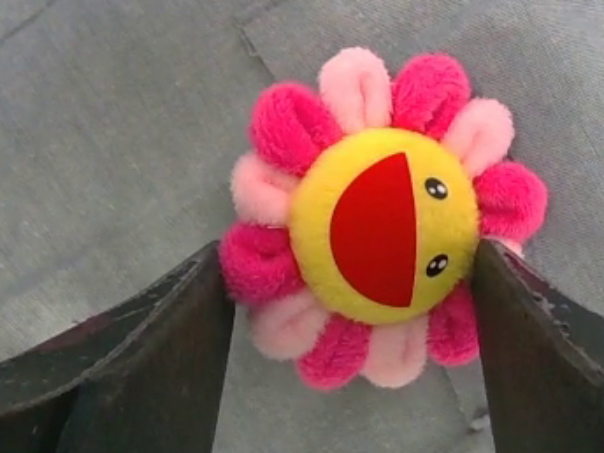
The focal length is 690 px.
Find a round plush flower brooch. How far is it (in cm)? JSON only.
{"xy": [373, 185], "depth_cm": 13.4}
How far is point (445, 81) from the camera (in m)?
0.141
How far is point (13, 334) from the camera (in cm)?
13.9
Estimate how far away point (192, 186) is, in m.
0.148
